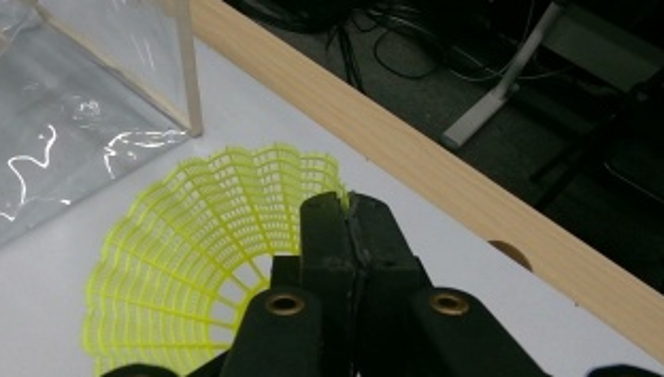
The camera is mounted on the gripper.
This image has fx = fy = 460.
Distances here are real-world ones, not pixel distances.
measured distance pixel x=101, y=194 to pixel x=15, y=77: 5.9 in
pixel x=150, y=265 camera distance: 5.8 in
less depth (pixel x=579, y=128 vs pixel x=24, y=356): Pixel x=24, y=356
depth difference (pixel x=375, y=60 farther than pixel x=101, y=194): 54.4 in
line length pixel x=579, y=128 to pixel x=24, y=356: 72.5 in
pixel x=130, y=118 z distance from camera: 14.7 in
